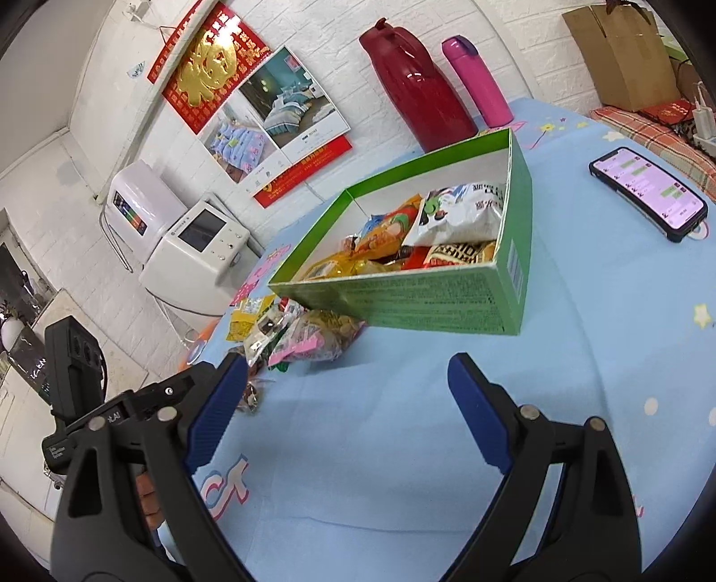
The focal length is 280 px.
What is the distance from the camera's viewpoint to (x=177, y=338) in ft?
3.365

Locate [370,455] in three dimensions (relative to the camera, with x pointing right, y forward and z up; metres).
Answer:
(0.018, 0.164, -0.122)

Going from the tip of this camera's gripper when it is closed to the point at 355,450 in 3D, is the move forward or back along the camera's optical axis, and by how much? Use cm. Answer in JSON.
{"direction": "forward", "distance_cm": 4.6}

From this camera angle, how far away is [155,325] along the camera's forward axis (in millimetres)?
960

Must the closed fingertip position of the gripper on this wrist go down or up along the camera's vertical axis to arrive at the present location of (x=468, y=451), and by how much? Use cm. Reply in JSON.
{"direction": "down", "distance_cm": 6.3}

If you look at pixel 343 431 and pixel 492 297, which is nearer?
pixel 492 297

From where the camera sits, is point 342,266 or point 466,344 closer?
point 466,344

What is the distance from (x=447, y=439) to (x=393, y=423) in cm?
4.4

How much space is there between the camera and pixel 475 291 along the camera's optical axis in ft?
0.481

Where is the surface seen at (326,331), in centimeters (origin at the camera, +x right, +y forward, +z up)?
(-1.6, 23.1, -4.3)

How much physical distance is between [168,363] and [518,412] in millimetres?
1225

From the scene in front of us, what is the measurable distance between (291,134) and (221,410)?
0.701 m

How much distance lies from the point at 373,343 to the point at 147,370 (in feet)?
3.514

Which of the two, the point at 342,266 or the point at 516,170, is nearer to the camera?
the point at 516,170

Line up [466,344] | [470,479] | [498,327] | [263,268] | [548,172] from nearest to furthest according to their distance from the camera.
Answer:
[470,479]
[498,327]
[466,344]
[548,172]
[263,268]

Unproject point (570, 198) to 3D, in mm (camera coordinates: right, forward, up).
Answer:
(219, 192, 81)

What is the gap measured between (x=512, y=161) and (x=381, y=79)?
41.3 centimetres

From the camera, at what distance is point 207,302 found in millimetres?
854

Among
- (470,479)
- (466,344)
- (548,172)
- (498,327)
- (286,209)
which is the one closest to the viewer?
(470,479)

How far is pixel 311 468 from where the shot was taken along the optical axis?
183mm

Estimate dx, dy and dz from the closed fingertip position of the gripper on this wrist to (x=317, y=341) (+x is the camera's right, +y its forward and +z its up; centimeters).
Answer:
(-2.3, 7.8, -0.9)

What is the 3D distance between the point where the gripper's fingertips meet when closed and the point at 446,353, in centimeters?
9.6

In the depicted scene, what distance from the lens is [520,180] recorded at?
19.2 cm

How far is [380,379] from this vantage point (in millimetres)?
211

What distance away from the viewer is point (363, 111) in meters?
0.574

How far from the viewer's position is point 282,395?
275 millimetres

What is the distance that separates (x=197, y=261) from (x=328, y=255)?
52.2 cm
